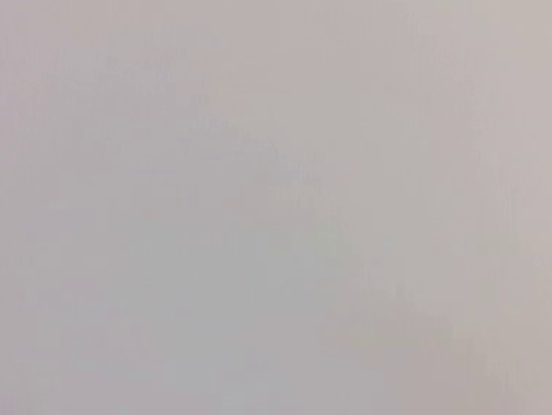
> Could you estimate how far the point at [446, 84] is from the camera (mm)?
The point at [446, 84] sits about 527 mm away.
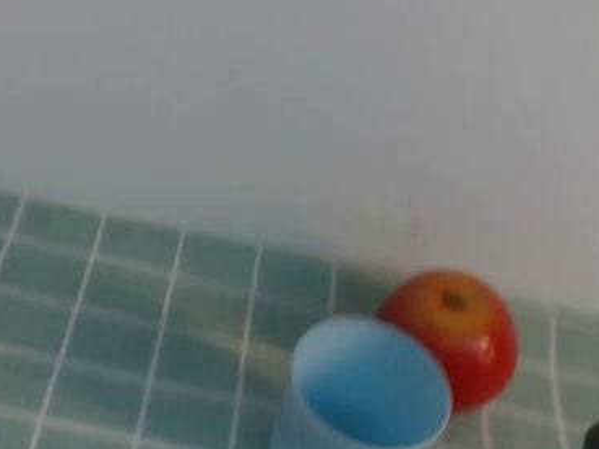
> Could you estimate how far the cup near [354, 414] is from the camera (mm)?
The cup near [354, 414] sits about 508 mm away.
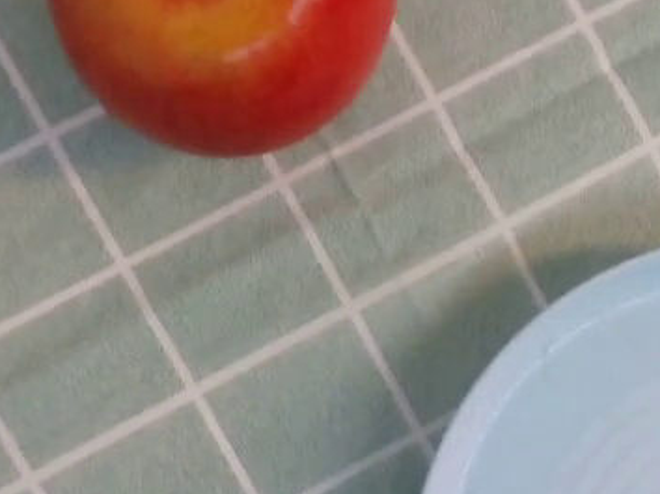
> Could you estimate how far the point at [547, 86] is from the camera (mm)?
The point at [547, 86] sits about 308 mm away.
